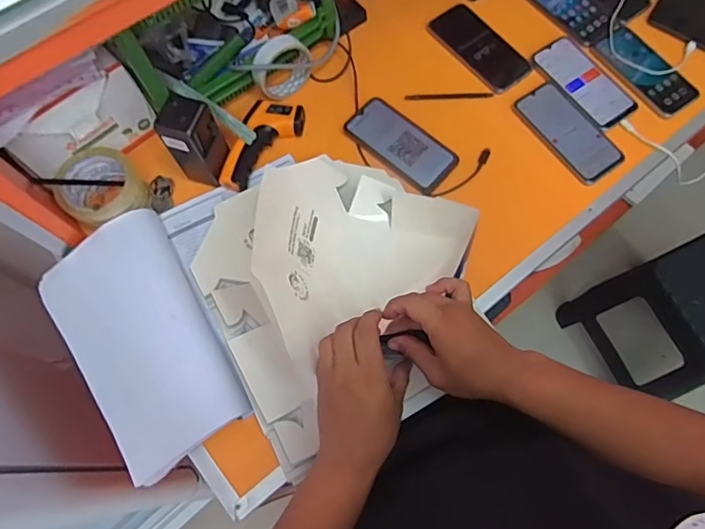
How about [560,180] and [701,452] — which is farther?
[560,180]

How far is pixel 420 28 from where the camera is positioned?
32.39 inches

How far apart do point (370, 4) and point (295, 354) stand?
24.38 inches

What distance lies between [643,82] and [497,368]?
576 millimetres

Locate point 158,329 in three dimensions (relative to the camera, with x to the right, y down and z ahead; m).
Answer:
(-0.231, 0.078, 0.644)

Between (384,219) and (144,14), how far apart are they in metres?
0.33

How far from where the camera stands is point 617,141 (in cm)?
73.0

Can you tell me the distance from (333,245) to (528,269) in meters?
0.26

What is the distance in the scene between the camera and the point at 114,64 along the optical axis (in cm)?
66.4

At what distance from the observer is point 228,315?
2.074ft

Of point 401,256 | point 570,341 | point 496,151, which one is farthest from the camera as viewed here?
point 570,341

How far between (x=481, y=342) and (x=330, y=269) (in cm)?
22.2

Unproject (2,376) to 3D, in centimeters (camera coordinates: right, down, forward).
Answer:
(-48.1, 15.4, 76.1)

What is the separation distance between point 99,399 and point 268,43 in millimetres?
514

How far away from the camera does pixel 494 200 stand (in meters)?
0.71

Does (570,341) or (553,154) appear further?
(570,341)

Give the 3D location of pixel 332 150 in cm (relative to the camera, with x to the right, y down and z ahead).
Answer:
(-2.7, -16.4, 74.7)

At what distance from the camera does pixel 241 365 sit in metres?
0.61

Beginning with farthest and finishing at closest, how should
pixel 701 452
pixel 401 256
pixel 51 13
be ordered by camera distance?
pixel 401 256 → pixel 51 13 → pixel 701 452

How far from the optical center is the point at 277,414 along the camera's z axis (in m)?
0.60

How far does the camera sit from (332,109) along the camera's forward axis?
0.77 m

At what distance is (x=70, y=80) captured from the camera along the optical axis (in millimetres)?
597

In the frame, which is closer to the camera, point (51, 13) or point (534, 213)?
point (51, 13)
